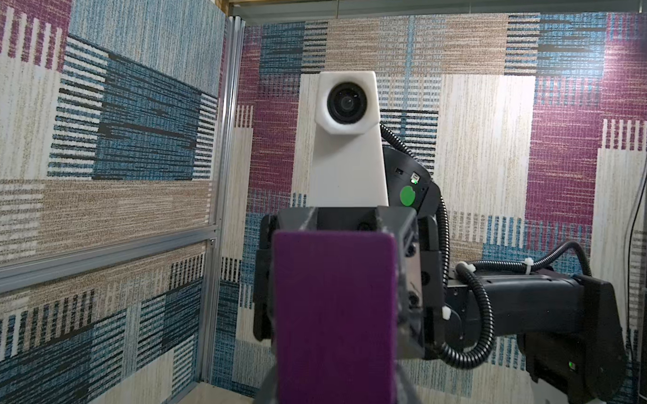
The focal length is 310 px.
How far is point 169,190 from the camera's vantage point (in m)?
0.75

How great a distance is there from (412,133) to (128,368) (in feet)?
2.61

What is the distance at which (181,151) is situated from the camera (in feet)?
2.49

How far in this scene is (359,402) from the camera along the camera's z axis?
0.08 meters

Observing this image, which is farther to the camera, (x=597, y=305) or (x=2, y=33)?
(x=2, y=33)

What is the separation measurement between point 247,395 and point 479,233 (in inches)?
29.14

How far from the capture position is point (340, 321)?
7.8 centimetres

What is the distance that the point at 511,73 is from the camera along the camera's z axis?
67.2cm

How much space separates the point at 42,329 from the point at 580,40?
1145 millimetres

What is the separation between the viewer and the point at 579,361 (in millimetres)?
340

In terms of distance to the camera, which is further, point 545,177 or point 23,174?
point 545,177

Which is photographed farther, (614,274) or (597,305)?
(614,274)

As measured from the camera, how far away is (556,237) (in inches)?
26.69

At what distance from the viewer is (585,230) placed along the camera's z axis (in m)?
0.66

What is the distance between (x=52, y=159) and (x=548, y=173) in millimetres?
936

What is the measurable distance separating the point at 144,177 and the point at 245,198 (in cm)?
26.9

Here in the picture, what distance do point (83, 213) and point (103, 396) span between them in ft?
1.17

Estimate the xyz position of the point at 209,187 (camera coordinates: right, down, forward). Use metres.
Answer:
(-0.313, -0.044, 0.884)

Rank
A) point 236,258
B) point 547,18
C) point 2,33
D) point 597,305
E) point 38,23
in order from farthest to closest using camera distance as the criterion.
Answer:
1. point 236,258
2. point 547,18
3. point 38,23
4. point 2,33
5. point 597,305

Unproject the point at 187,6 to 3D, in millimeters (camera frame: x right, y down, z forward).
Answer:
(-315, -428, 704)

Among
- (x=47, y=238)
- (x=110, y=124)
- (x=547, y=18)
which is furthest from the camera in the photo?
(x=547, y=18)

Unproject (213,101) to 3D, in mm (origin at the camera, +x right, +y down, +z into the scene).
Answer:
(-296, -258, 838)

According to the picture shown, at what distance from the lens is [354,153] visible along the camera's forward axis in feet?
0.56
